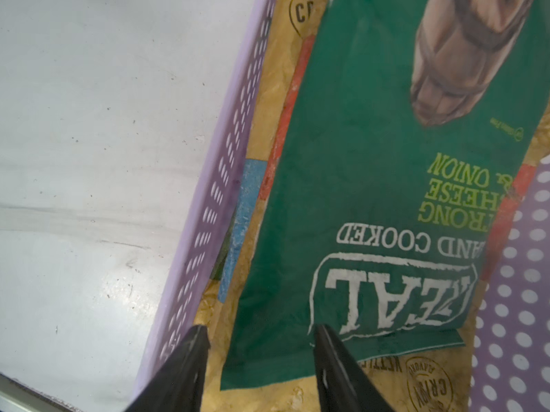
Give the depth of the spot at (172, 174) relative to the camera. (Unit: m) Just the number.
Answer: 0.199
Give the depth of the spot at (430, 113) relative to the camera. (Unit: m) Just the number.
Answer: 0.122
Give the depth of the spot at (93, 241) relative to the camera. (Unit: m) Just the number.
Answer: 0.183
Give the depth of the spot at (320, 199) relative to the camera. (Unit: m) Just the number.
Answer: 0.117
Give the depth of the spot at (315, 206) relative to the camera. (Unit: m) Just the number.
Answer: 0.116
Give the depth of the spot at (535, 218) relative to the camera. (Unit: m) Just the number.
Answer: 0.192
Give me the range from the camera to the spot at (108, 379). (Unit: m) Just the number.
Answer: 0.175
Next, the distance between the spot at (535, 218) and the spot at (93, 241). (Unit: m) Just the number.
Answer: 0.354
